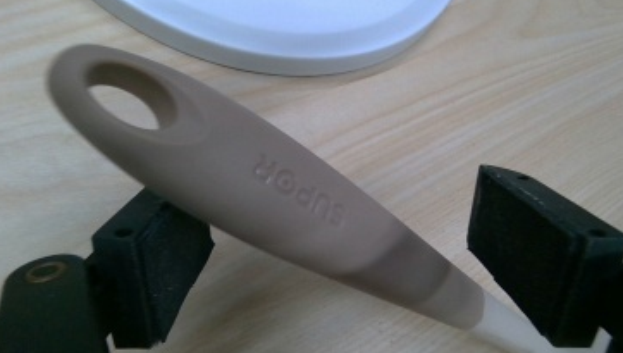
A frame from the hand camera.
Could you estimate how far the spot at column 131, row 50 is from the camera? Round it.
5 in

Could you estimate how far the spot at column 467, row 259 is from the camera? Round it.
6 in

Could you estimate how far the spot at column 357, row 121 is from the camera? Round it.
6 in

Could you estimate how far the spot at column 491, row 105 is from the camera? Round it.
7 in

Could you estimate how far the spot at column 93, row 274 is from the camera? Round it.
3 in

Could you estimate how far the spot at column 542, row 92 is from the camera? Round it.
8 in

